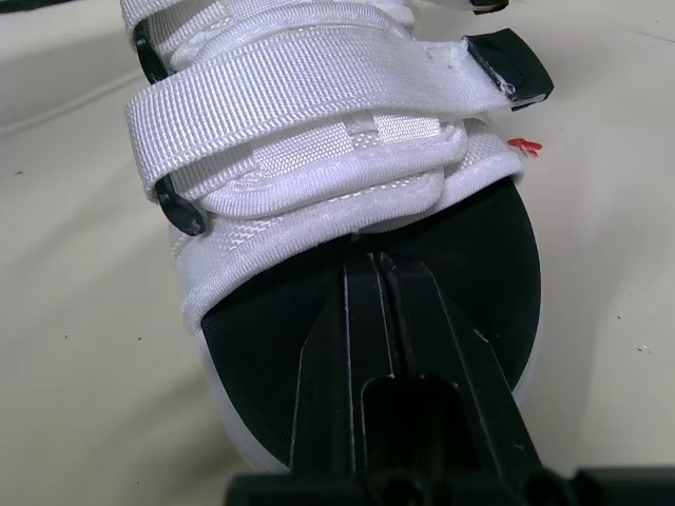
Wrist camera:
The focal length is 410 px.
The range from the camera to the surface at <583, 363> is 10.1 centimeters.
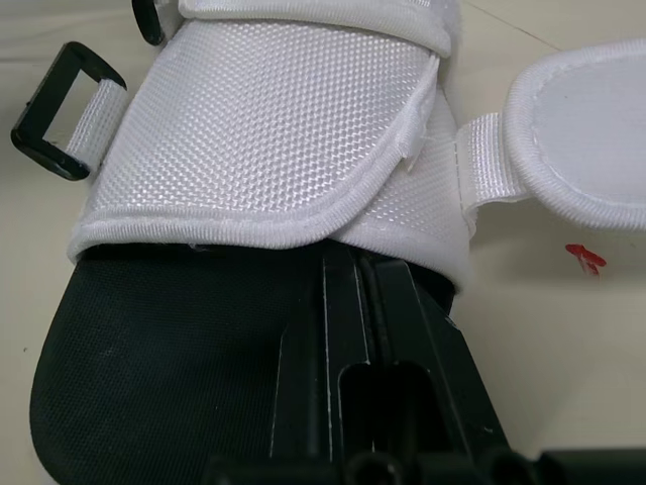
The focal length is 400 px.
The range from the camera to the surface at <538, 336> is 10.6 centimeters.
